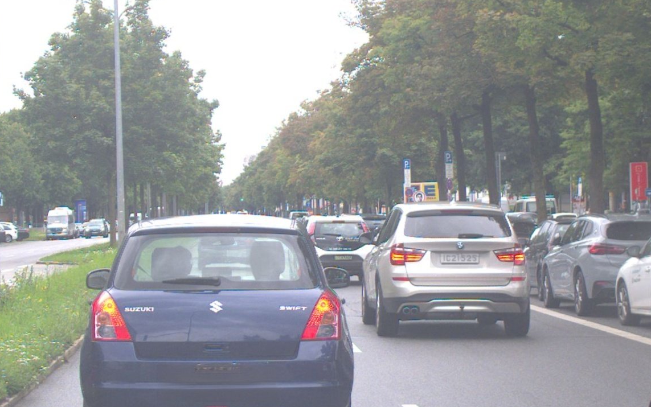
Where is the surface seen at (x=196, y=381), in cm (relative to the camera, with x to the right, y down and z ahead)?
(-73, 100, 1100)

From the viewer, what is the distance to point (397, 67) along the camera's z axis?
218 ft

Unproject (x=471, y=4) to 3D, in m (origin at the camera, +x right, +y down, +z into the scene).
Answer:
(3.92, -5.32, 52.71)

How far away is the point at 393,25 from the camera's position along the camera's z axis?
6787 cm

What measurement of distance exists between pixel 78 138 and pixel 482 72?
2099cm

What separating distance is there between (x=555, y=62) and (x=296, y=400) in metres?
34.3

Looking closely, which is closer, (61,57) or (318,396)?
(318,396)

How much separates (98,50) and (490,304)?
167 ft

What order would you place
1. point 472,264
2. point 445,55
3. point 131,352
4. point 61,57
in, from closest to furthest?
point 131,352 → point 472,264 → point 445,55 → point 61,57

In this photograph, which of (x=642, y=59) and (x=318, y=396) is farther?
(x=642, y=59)

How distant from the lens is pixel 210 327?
11093mm

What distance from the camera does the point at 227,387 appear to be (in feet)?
36.2

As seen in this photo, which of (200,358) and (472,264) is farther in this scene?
(472,264)

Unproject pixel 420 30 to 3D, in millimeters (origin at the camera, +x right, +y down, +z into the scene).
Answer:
(2784, -5074, 57875)

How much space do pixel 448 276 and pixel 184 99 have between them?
1995 inches

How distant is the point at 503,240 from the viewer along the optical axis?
22.8 m

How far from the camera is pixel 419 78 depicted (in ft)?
201

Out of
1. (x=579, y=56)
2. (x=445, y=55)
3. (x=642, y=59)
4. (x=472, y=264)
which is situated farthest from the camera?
(x=445, y=55)

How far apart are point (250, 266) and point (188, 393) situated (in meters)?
0.82

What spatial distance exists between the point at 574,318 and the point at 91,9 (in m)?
48.3

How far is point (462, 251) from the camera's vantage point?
2283 centimetres

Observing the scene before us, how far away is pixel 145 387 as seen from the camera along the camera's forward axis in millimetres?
11037

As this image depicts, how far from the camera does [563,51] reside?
43.9m
